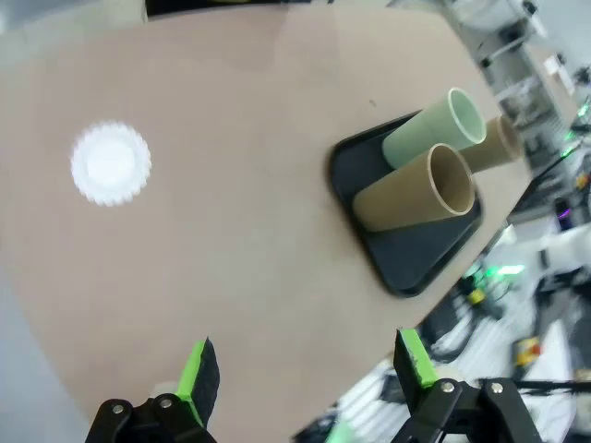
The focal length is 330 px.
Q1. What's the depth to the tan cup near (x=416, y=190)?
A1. Its depth is about 35.7 cm.

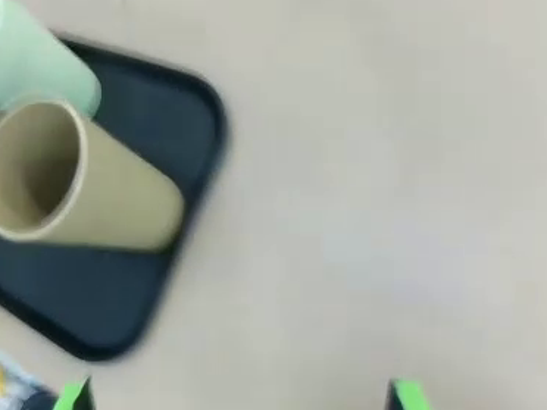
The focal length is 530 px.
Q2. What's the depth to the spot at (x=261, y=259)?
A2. Its depth is about 41.3 cm.

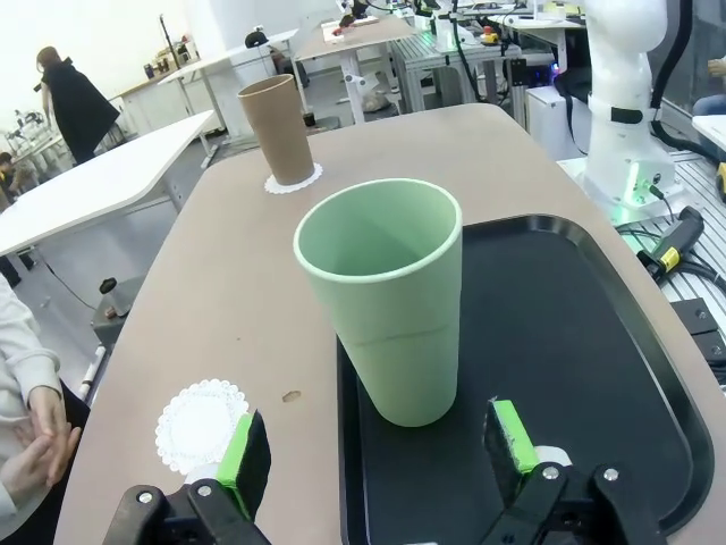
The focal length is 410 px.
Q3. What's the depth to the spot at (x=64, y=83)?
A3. Its depth is about 267.2 cm.

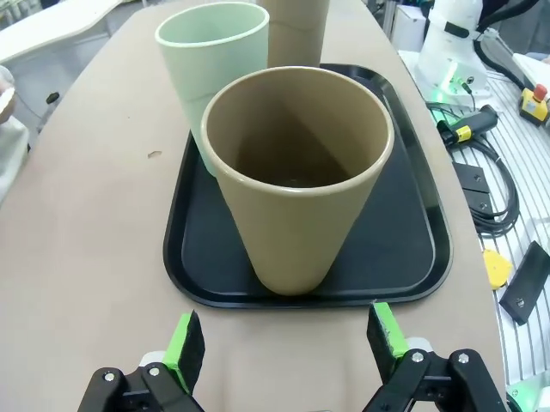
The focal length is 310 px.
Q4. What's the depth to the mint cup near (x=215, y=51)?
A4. Its depth is about 18.3 cm.

